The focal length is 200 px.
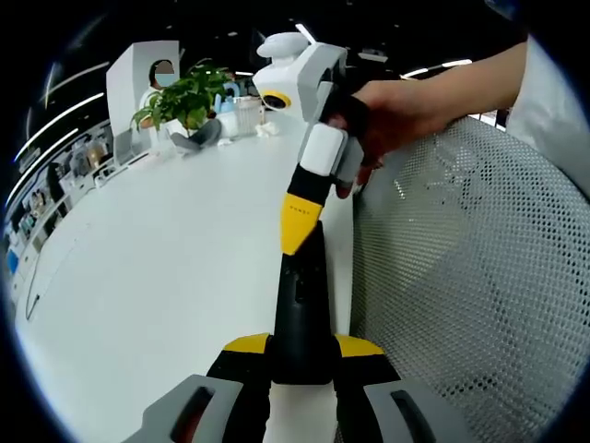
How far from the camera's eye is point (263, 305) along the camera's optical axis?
0.466 feet

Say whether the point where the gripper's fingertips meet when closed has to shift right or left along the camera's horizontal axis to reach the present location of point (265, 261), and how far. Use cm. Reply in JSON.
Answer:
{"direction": "left", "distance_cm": 3.4}

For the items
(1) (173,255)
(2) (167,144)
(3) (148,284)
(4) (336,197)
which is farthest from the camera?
(2) (167,144)

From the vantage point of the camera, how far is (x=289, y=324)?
0.109 meters

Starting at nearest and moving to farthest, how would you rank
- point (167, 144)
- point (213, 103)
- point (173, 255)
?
point (173, 255) → point (213, 103) → point (167, 144)

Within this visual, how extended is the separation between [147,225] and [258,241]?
19.6cm

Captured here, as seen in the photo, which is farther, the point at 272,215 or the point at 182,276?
the point at 272,215

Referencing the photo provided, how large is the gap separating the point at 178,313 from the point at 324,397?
131 millimetres

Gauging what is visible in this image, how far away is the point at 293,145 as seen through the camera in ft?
1.471

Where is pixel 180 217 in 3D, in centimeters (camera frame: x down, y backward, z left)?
(-3.0, -23.3, 17.6)

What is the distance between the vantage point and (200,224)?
0.219m

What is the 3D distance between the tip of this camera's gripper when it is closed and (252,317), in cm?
4.0

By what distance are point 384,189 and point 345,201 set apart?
0.060 m

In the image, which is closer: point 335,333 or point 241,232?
point 335,333

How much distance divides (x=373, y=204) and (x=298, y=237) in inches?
4.78

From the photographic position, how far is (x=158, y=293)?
144 millimetres

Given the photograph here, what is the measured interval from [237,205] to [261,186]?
0.181 ft

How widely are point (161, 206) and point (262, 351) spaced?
304 mm

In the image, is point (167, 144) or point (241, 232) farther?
point (167, 144)

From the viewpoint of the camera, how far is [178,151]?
1.667 feet

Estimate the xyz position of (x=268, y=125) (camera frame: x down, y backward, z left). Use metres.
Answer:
(-0.347, -0.519, 0.112)

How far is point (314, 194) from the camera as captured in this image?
5.26 inches

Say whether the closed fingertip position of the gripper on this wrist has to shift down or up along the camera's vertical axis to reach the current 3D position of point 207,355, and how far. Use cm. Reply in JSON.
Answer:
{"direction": "down", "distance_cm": 3.4}

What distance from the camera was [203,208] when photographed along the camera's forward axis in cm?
24.7

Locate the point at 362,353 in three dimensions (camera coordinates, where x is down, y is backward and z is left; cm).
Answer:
(5.6, -8.0, -2.8)

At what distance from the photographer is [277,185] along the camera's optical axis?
0.287 metres

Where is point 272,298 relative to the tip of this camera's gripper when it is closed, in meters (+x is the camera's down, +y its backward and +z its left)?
(-0.003, -0.023, 0.023)
